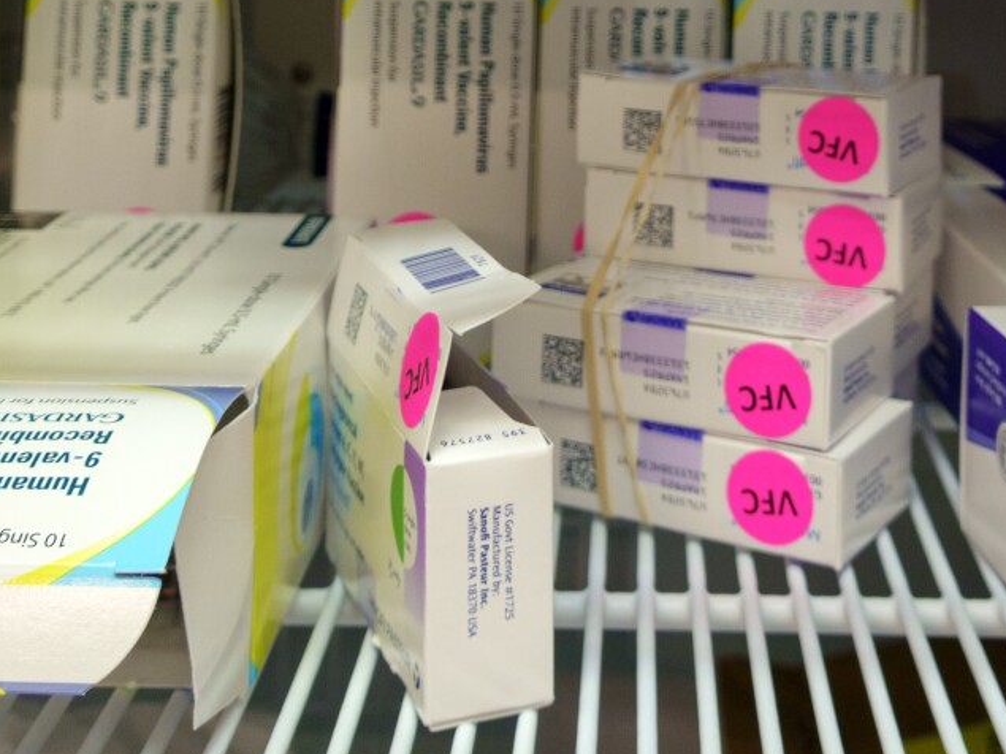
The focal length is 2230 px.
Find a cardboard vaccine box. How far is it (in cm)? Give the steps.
Position in the image: (439, 477)
Opposite edges: (395, 228), (477, 719)
Span in the image = √((477 - 395)² + (719 - 228)²) = 498 px
Actual span ≈ 11.0 cm
Distance from the camera = focal length × actual span / span in the image = 2230 × 11.0 / 498 = 49.3 cm
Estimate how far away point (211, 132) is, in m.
0.689
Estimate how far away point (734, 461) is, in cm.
57.5
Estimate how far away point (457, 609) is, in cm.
48.2
